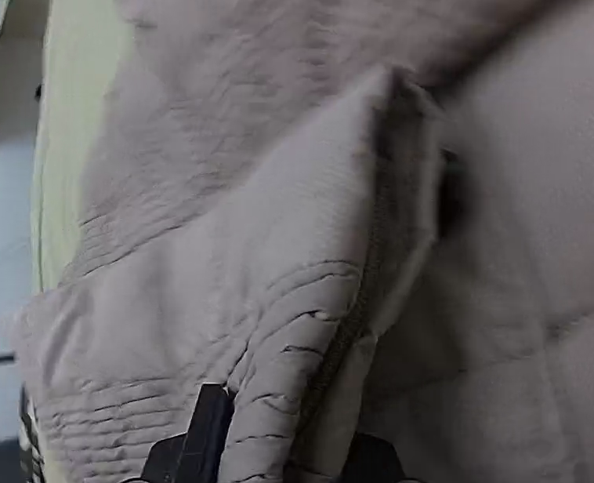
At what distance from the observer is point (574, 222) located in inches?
3.82

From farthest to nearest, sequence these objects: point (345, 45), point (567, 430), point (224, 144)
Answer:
1. point (224, 144)
2. point (345, 45)
3. point (567, 430)

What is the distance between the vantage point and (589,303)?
9.2 centimetres

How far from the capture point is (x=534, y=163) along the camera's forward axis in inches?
4.23

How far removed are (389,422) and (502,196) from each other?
0.240 ft

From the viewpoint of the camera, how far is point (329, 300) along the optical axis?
97 millimetres

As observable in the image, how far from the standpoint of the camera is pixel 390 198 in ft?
0.378

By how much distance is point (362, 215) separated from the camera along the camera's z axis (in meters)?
0.103

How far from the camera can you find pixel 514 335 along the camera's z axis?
0.352ft

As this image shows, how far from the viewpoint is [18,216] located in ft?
6.350

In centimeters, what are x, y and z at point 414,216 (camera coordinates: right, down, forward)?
(2.8, -0.6, 11.5)

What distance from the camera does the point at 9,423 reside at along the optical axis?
146.6 cm

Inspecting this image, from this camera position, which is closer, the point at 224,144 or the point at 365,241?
the point at 365,241

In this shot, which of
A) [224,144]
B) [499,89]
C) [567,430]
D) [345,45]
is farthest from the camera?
[224,144]

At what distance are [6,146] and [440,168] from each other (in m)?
2.410

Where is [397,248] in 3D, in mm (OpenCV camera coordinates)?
(24, 2, 113)

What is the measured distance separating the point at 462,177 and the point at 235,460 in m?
0.091

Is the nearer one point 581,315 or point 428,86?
point 581,315

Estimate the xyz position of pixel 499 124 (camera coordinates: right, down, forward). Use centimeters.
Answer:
(5.3, -3.1, 11.6)

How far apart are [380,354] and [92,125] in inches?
18.98

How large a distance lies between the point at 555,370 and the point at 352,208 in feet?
0.197

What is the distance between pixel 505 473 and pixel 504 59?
10.7 cm
